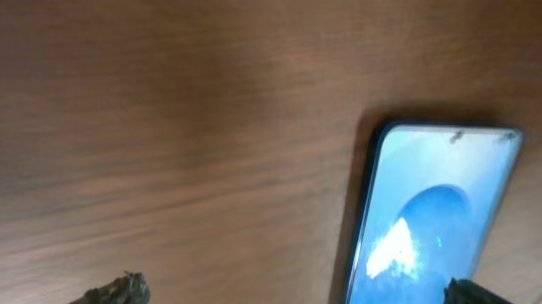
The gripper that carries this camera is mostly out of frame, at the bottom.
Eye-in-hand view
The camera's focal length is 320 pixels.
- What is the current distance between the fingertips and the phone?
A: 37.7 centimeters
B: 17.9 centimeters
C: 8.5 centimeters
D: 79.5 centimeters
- C
